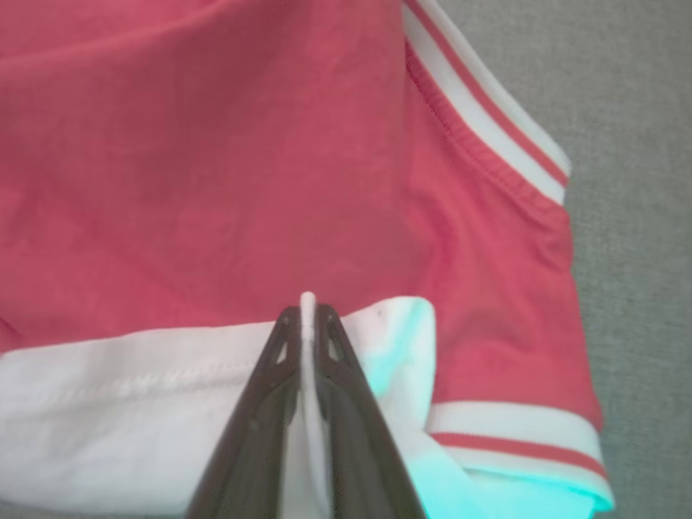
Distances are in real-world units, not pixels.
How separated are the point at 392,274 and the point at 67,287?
0.092 metres

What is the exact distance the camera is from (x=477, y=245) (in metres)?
0.108

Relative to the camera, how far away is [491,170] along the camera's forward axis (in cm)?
11.7

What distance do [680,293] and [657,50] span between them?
0.107 meters

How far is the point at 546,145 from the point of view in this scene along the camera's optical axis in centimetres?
11.7

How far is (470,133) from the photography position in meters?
0.119

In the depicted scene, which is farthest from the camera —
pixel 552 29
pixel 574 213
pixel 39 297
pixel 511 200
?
pixel 552 29

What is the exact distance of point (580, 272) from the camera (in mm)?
128

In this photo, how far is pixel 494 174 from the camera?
0.116m

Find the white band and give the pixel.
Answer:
[129,389]

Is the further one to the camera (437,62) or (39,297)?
(437,62)

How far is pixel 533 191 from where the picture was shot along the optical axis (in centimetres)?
11.4

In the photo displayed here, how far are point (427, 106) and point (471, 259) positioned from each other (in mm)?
56

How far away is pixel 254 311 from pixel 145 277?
0.033 m

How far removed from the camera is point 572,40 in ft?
0.522

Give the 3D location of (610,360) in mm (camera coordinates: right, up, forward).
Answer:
(86, -33, 122)

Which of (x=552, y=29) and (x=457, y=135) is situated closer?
(x=457, y=135)

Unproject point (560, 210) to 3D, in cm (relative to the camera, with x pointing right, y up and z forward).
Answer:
(6.3, 1.4, 11.3)
